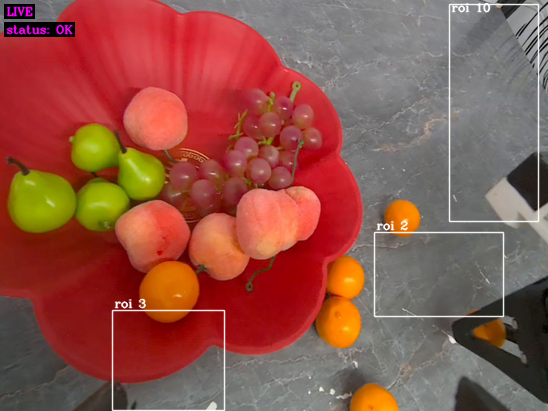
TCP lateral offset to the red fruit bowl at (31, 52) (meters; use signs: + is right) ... -0.159
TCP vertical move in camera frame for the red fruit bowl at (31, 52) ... up
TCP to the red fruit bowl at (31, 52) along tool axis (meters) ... 0.167
